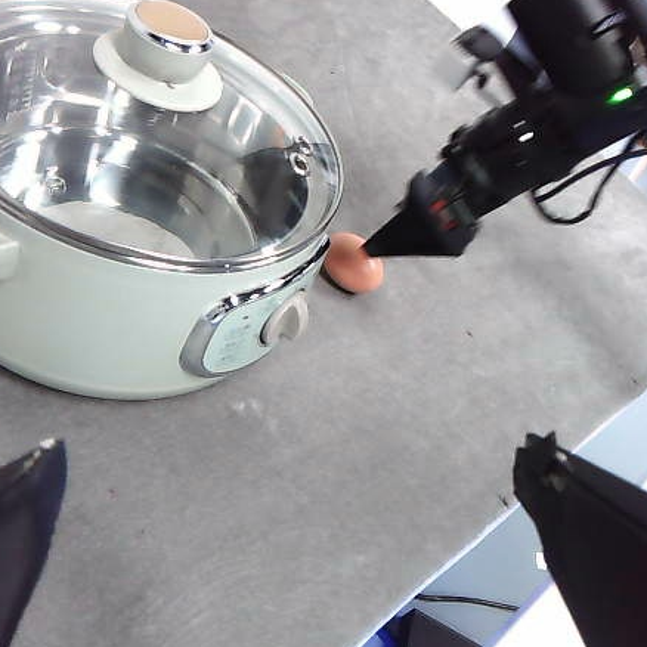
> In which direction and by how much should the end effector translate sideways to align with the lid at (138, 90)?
left: 3.1 inches
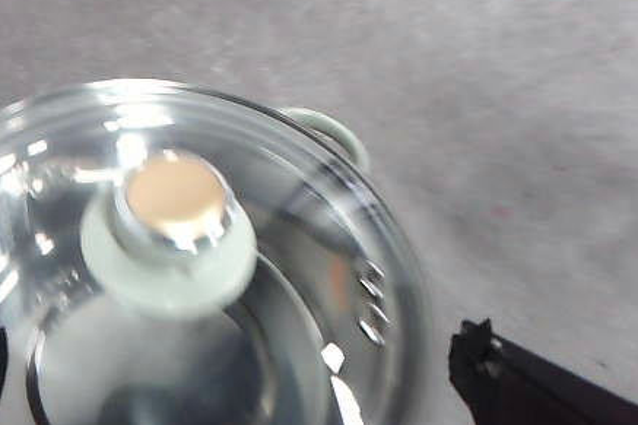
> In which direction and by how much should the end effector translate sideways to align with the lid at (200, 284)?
left: 0.5 inches
